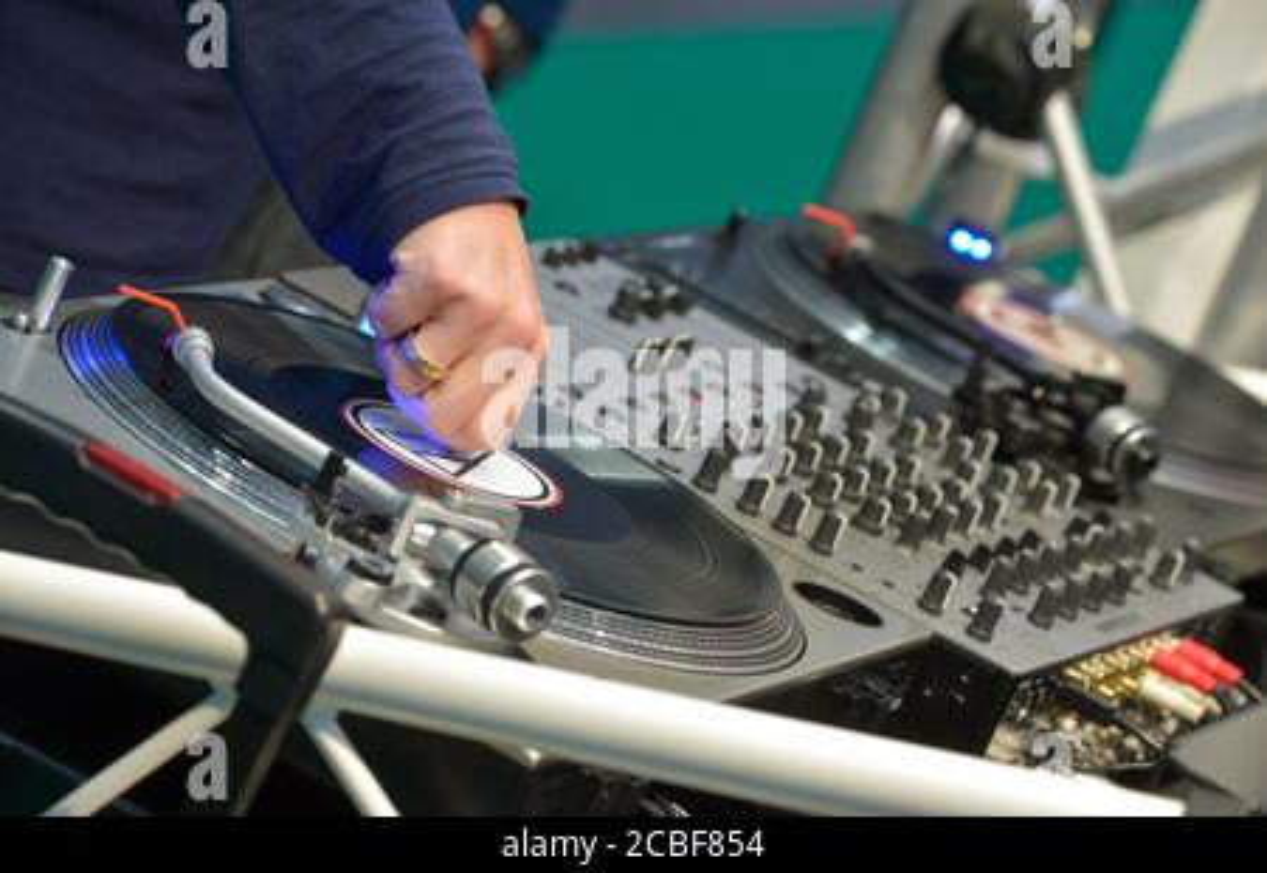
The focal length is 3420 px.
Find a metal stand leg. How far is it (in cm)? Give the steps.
Position in the image: (1085, 201)
Endpoints: (1051, 97), (1119, 313)
Span in the image = √((1119 − 1051)² + (313 − 97)²) = 226 px
Physical span ≈ 17.7 cm
Depth = focal length × physical span / span in the image = 3420 × 17.7 / 226 = 267.8 cm
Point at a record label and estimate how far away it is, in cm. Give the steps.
Position in the image: (451, 466)
Endpoints: (344, 412), (558, 502)
Span in the image = √((558 − 344)² + (502 − 412)²) = 232 px
Physical span ≈ 9.5 cm
Depth = focal length × physical span / span in the image = 3420 × 9.5 / 232 = 140.0 cm
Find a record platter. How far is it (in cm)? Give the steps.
Position in the image: (564, 494)
Endpoints: (74, 319), (801, 629)
Span in the image = √((801 − 74)² + (629 − 319)²) = 790 px
Physical span ≈ 32.0 cm
Depth = focal length × physical span / span in the image = 3420 × 32.0 / 790 = 138.5 cm
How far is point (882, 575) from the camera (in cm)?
150.9
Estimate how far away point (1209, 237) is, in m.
3.613
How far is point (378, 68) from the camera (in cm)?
142.3
